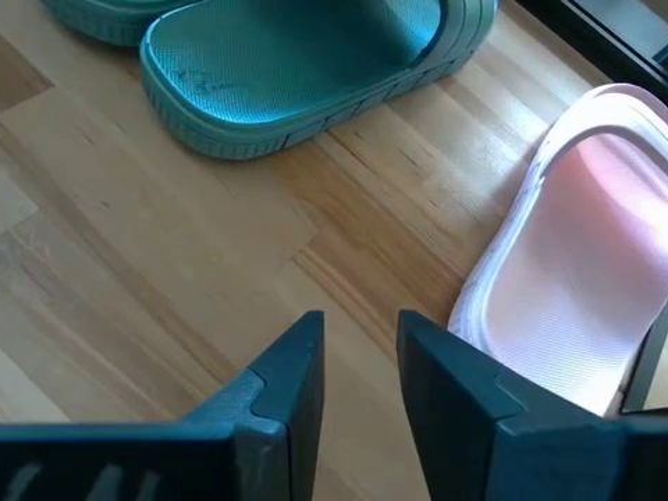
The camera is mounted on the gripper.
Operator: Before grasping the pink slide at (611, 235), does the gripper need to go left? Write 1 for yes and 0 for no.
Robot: 0
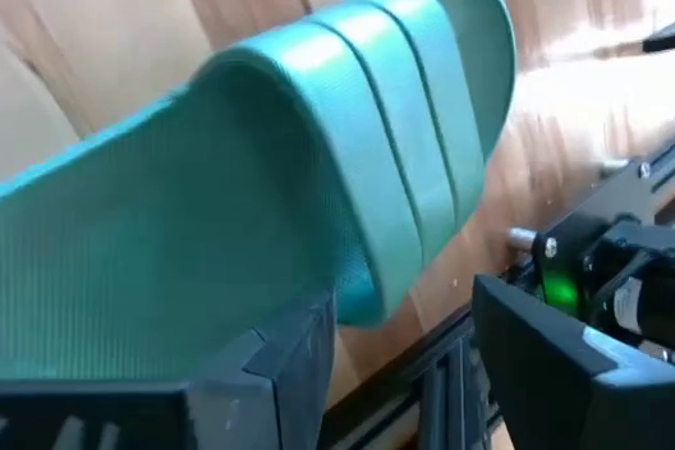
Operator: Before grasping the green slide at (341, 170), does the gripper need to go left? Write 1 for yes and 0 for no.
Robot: 1
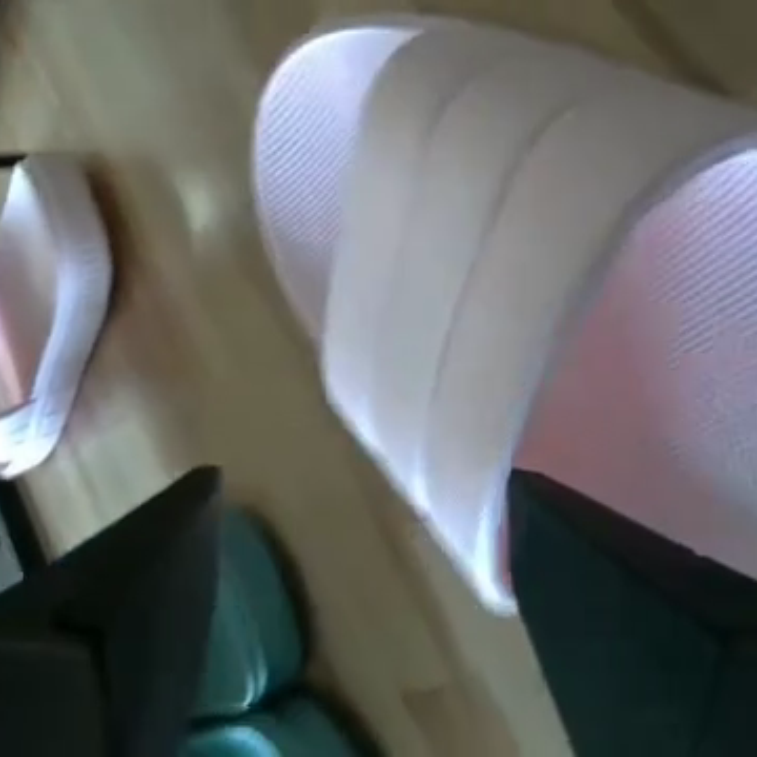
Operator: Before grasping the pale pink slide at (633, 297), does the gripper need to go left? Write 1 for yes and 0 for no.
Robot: 0
